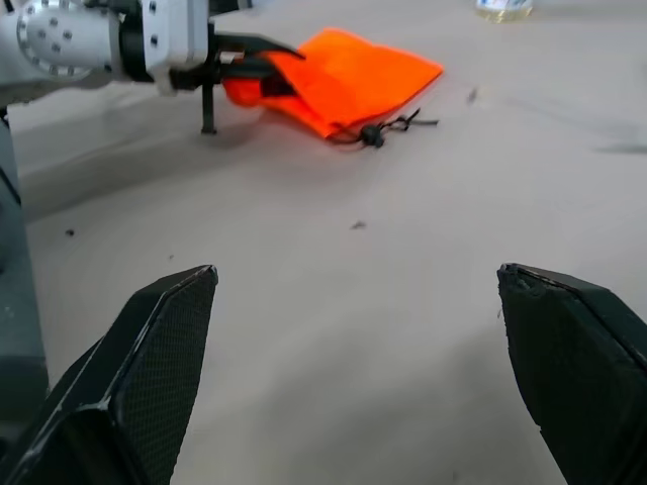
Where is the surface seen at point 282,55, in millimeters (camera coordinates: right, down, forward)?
(-28, -152, 322)

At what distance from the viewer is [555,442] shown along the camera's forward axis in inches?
2.86

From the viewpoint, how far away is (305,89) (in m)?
0.32

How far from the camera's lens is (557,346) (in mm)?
73

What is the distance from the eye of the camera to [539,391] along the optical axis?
7.8 centimetres

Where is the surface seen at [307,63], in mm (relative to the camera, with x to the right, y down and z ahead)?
(-8, -151, 334)

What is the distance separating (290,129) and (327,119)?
5.4cm

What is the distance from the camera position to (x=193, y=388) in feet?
0.27

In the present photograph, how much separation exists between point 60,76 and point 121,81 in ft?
0.14

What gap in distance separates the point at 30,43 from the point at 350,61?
0.27 metres

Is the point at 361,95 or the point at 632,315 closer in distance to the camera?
the point at 632,315

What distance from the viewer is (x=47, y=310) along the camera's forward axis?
0.23m

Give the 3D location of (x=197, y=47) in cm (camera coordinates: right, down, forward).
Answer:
(-8.2, -13.3, 27.1)

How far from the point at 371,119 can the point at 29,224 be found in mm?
275

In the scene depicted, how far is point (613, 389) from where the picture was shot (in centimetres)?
6.0

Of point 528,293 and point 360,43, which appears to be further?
point 360,43

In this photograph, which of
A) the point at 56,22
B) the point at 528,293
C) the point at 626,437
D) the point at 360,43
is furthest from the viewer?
the point at 360,43

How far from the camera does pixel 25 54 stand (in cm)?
29.2

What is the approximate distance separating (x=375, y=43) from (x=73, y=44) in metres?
0.34

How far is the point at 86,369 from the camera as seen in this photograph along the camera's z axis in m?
0.06

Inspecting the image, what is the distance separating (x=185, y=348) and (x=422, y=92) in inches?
14.37

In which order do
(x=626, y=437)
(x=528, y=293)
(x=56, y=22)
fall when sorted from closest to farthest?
(x=626, y=437) → (x=528, y=293) → (x=56, y=22)

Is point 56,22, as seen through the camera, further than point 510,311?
Yes
